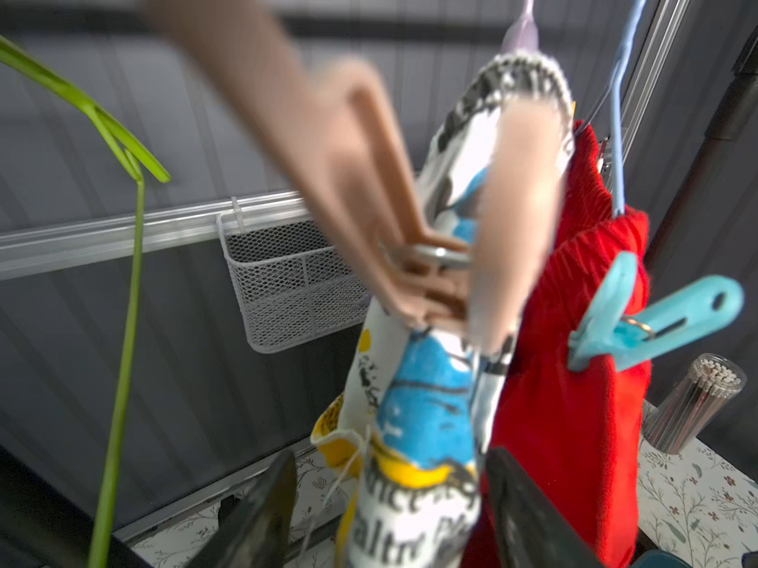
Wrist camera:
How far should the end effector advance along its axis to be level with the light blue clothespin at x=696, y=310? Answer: ~47 millimeters
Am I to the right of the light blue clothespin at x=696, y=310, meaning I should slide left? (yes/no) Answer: No
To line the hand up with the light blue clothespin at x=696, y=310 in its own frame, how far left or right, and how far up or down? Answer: Right by 122 millimeters, up by 21 millimeters
